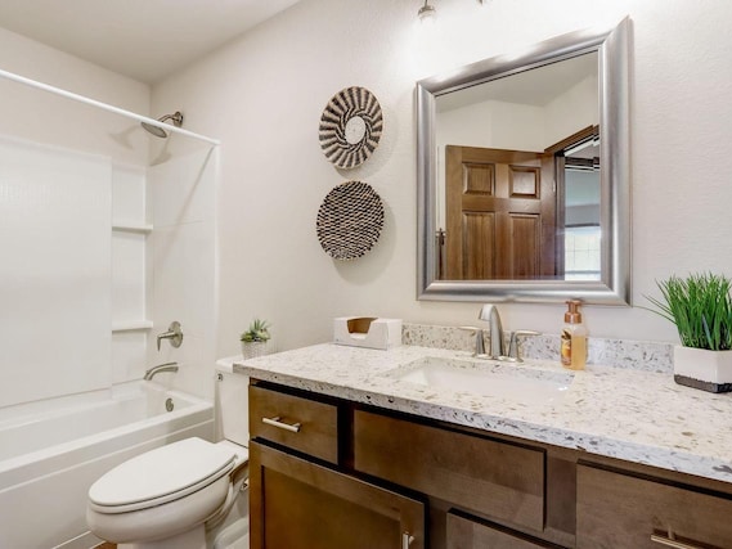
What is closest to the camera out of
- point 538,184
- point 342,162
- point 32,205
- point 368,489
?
point 368,489

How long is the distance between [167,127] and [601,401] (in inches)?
82.5

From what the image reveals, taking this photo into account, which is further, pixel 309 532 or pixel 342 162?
pixel 342 162

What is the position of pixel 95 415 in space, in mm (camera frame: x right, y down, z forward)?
(-1496, 784, 2214)

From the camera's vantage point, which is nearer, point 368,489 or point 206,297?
point 368,489

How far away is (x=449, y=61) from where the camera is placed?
4.57 feet

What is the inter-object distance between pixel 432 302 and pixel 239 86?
1.57m

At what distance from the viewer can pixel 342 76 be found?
1687 millimetres

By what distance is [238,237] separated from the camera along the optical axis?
2.09 metres

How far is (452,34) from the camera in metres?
1.39

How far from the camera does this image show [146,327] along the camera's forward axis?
253cm

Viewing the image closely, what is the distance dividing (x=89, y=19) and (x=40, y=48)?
47cm

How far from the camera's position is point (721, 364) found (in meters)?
0.83

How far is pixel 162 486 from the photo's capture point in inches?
49.8

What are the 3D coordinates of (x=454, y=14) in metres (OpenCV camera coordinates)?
(0.31, -0.90, 1.38)

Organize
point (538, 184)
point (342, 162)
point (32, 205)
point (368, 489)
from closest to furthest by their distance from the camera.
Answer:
1. point (368, 489)
2. point (538, 184)
3. point (342, 162)
4. point (32, 205)

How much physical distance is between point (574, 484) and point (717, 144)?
91 centimetres

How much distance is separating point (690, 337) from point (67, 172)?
9.31 feet

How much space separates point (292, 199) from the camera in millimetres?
1859

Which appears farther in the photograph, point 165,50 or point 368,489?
point 165,50

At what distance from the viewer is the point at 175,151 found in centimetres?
246

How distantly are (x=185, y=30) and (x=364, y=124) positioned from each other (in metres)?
1.22

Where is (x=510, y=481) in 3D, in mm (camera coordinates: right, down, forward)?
(260, 374, 715)
